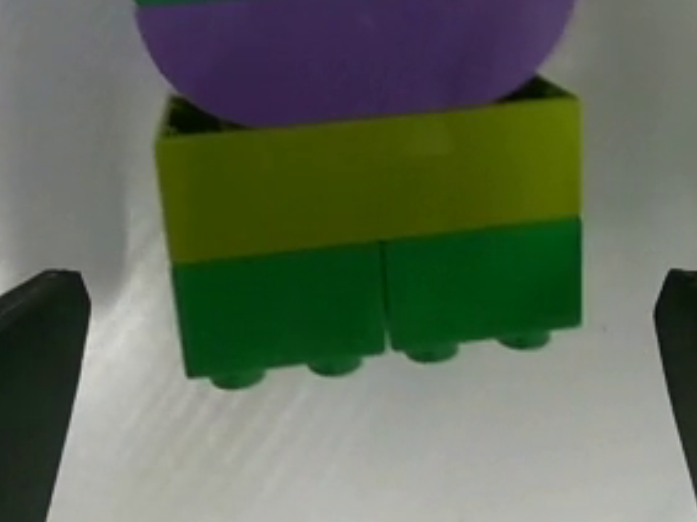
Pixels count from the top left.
Along the viewing direction, how far away is pixel (626, 432)? [inches] Reply in plain English. Its depth is about 8.0 inches.
Please report the distance between the lens and pixel (607, 40). [inches] Reply in plain English. Roughly 6.8 inches from the viewpoint.
Let me know the depth of pixel (289, 65). [inches] Reply in plain English. About 5.3 inches.
Using depth, how far is pixel (331, 77) from pixel (25, 434)? [inches] Reply in plain English. About 2.5 inches apart.
Tell me the distance between the camera and pixel (427, 242). [inches] Reply in plain English. Depth: 5.8 inches.
